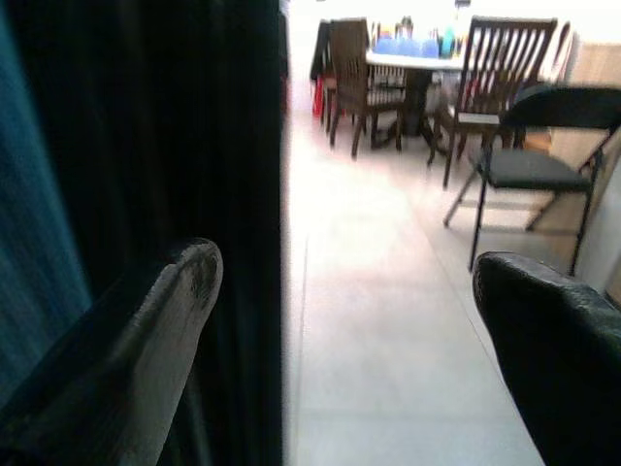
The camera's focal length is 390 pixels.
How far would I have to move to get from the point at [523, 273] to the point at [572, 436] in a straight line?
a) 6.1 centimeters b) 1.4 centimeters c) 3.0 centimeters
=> c
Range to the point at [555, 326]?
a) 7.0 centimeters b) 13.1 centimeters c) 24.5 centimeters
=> a
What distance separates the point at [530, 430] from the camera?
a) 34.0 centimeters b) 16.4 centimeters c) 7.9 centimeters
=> c
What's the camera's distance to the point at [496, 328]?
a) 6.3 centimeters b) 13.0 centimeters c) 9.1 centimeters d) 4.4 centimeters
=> c
